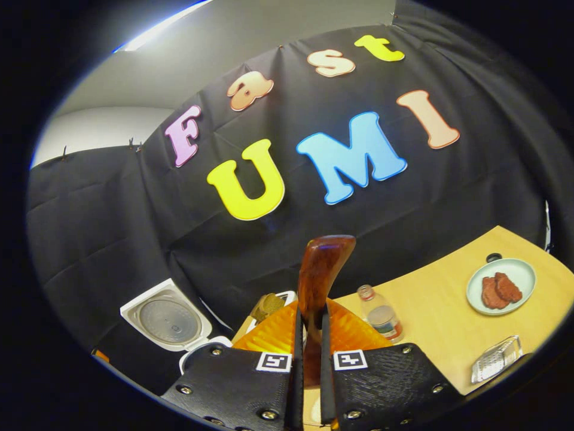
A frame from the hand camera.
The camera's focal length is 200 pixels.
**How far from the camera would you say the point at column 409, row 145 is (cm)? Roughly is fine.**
~59 cm

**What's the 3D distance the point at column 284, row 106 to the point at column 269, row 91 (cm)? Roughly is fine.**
~13 cm

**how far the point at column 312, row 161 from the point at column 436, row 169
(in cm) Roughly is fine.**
~51 cm

